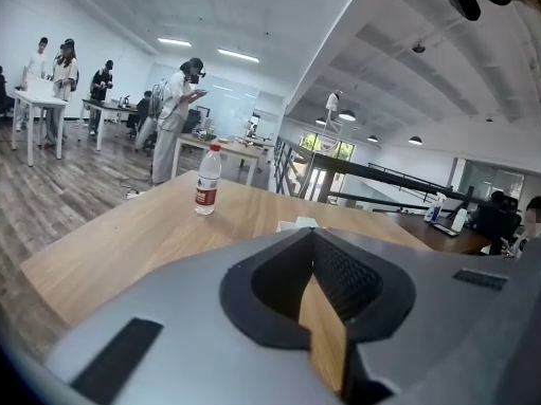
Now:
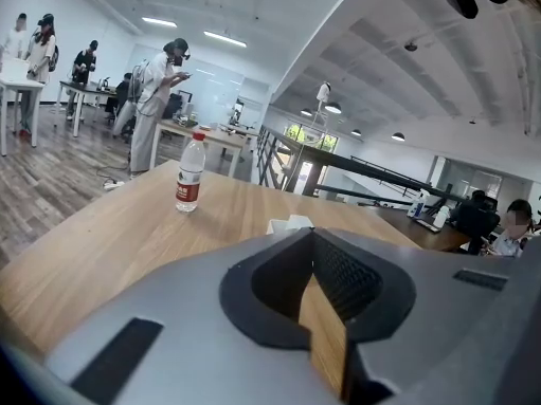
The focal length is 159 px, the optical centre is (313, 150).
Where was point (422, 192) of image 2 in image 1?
[439, 196]
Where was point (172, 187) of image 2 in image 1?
[191, 193]
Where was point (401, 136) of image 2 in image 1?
[419, 140]
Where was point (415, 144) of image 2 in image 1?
[433, 147]
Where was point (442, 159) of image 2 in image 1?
[461, 160]
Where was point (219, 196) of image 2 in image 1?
[235, 201]
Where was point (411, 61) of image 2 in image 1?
[421, 63]
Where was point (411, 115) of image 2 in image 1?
[427, 118]
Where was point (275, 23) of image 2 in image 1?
[285, 37]
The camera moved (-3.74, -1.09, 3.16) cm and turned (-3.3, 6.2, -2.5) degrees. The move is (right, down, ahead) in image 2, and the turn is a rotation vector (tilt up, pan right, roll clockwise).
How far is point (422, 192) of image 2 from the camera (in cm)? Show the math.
In image 1: (439, 196)
Lens distortion: too large to triangulate
Depth ≈ 114.3 cm
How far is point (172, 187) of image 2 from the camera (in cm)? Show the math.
In image 1: (191, 193)
Lens distortion: too large to triangulate
Depth ≈ 43.3 cm
